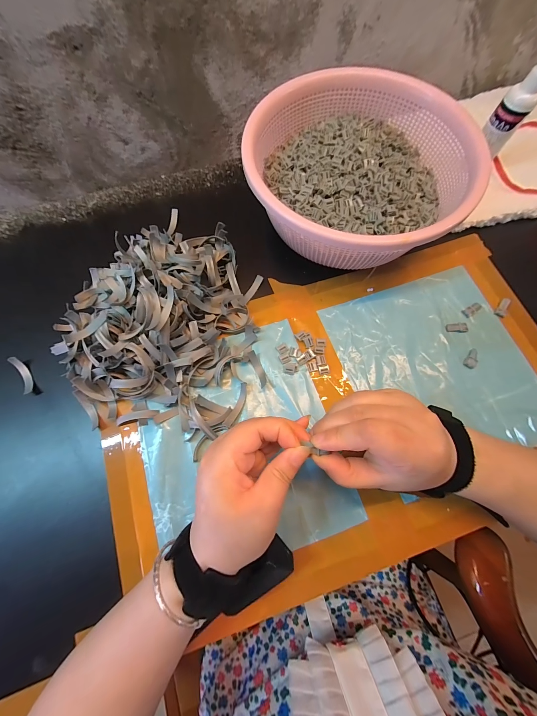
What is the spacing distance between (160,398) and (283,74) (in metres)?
0.458

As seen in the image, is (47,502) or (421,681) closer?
(421,681)

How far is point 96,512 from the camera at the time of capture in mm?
276

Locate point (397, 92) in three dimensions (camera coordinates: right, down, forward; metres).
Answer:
(0.159, -0.329, 0.324)

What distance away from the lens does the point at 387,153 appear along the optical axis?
0.357 meters

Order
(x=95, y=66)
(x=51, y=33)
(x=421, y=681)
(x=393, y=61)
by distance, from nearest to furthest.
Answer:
(x=421, y=681), (x=51, y=33), (x=95, y=66), (x=393, y=61)

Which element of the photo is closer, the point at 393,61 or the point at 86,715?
the point at 86,715

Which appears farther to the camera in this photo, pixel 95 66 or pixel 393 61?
pixel 393 61

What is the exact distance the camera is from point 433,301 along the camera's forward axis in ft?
1.164

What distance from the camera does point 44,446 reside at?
11.68 inches

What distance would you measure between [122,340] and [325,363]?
0.235 meters

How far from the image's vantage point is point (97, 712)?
0.173 metres

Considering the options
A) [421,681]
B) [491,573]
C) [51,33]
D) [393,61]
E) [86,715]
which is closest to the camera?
[86,715]

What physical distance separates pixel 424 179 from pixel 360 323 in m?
0.213

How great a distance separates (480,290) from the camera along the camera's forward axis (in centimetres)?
36.0

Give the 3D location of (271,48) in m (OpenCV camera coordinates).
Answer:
(0.004, -0.386, 0.327)

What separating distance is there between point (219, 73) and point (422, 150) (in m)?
0.286

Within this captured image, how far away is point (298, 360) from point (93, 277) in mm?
284

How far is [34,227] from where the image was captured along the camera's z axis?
39.1 cm

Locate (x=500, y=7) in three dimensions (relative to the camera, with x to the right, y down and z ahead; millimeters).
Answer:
(312, -471, 353)

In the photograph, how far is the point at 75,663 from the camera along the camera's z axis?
0.192m

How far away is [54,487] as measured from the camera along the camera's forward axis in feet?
0.933

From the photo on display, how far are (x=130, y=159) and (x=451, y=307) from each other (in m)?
0.504
